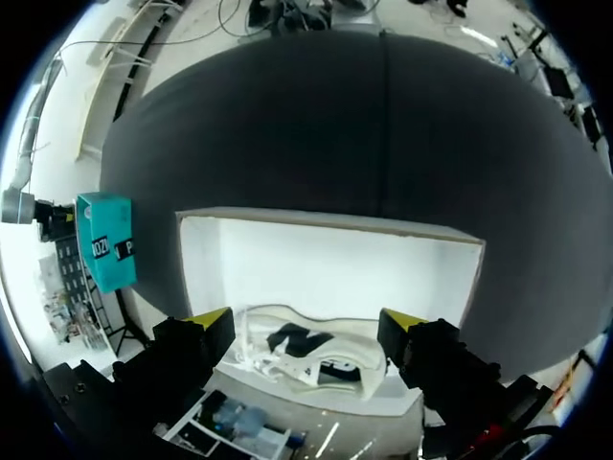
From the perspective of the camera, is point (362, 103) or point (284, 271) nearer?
point (362, 103)

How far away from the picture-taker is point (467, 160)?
21.0 cm

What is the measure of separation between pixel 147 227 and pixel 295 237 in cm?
44.4

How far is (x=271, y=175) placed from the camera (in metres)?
0.302

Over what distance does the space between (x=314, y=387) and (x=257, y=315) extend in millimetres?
153

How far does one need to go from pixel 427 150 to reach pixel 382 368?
11.92 inches

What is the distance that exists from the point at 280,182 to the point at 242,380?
0.340 m

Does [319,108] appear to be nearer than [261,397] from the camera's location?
Yes

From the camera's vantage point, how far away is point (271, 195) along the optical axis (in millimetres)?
307

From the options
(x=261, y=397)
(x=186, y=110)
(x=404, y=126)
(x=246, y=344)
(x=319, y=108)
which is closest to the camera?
(x=404, y=126)

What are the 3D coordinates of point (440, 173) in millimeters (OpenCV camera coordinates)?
(185, -85, 229)

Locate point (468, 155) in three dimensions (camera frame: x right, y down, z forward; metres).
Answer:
(0.236, -0.116, 0.208)

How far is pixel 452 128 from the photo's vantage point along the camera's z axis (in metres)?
0.209

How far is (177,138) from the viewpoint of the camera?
13.90 inches

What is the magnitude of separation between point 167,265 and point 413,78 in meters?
0.652

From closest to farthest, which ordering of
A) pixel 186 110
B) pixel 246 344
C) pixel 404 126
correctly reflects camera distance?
pixel 404 126 < pixel 246 344 < pixel 186 110

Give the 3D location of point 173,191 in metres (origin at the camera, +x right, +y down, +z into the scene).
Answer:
(-0.300, -0.098, 0.376)

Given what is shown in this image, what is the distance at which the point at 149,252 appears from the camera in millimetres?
450

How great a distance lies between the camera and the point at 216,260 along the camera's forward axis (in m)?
0.345

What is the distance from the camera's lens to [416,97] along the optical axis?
0.216m

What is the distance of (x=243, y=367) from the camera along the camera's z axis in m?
0.284

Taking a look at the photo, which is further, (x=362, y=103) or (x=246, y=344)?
(x=246, y=344)

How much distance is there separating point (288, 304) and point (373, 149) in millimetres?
277
